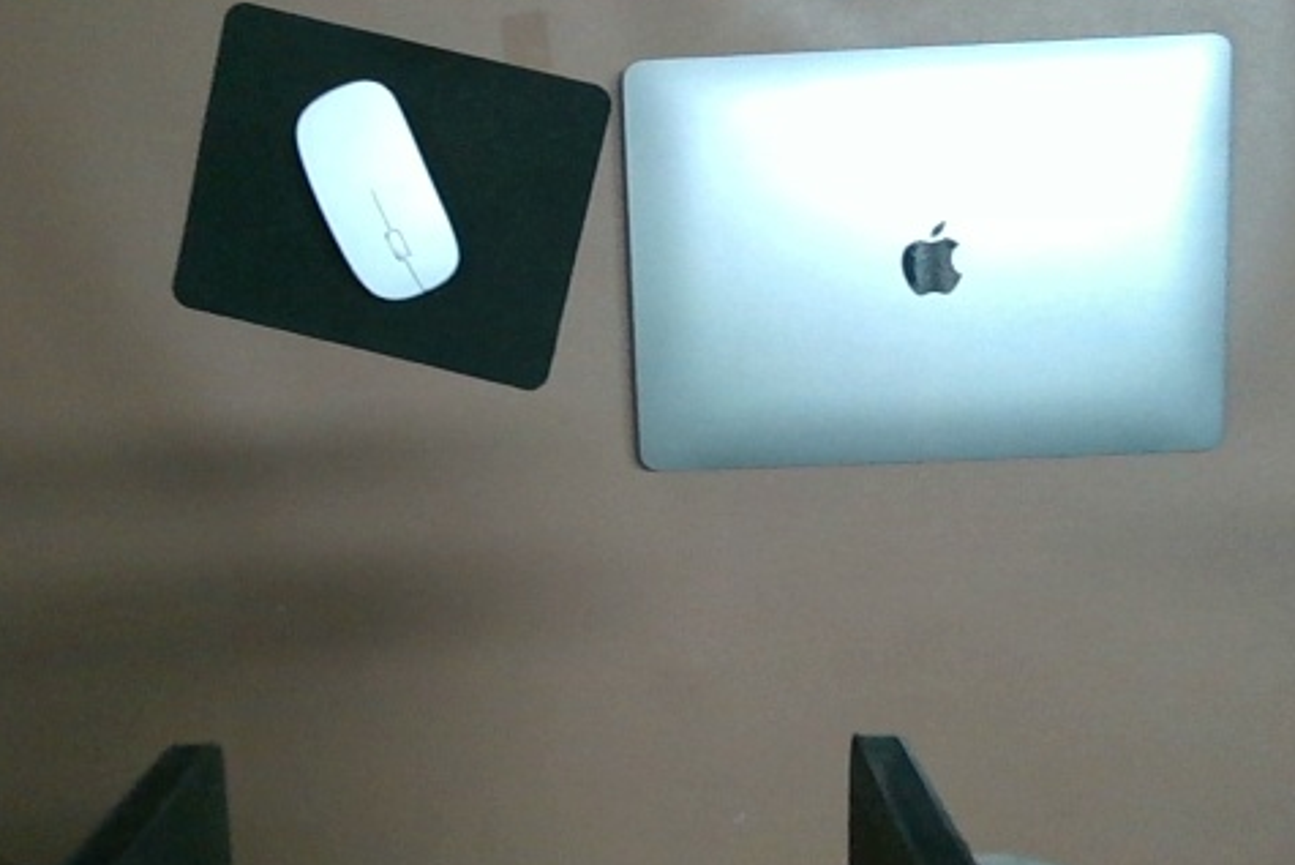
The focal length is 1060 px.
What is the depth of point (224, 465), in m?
0.572
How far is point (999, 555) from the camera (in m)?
0.561
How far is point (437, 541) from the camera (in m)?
0.573
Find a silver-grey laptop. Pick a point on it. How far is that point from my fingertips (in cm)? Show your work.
Where the fingertips would meet: at (544, 763), depth ≈ 16.4 cm
Silver-grey laptop: at (914, 255), depth ≈ 54.0 cm
Ahead = object depth − fingertip depth = 54.0 − 16.4 = 37.6 cm
Right of the fingertips ≈ 16.6 cm
Down from the fingertips ≈ -11.8 cm
Total distance = √(ahead² + right² + down²) = √(37.6² + 16.6² + (-11.8)²) = 42.8 cm
